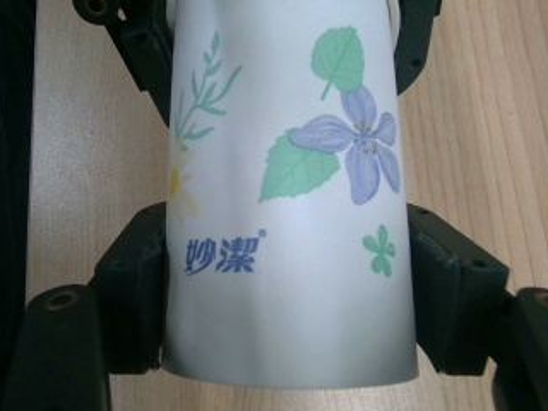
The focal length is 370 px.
Prompt: camera to the cup at pixel (288, 213) distance pls
Report lengths in cm.
Response: Close to 6.1 centimetres.

